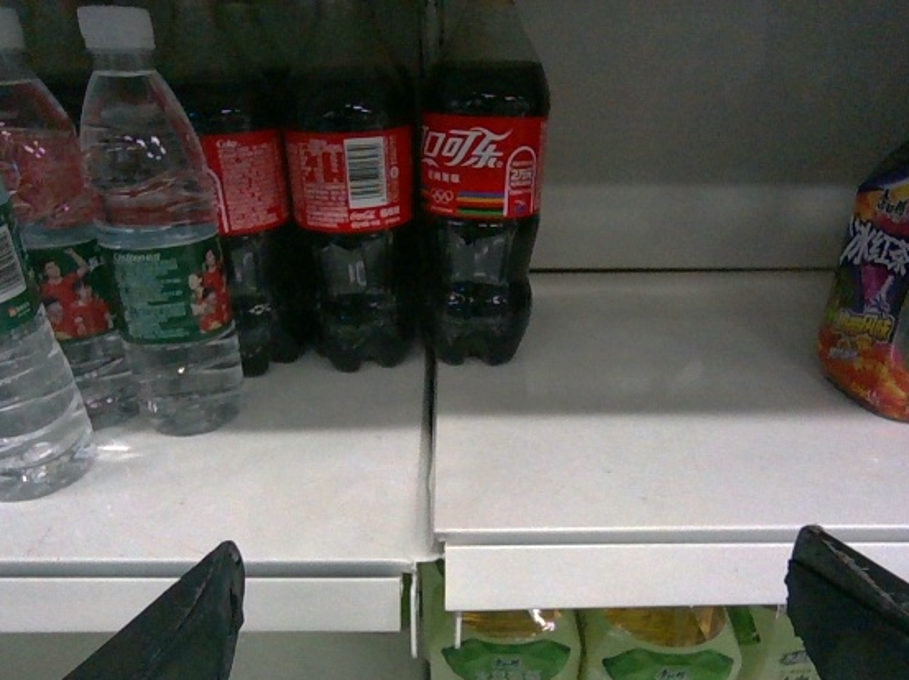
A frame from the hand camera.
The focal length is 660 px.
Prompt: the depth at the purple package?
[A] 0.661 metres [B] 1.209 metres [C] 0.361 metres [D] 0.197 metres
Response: [C]

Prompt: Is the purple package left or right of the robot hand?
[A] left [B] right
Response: [B]

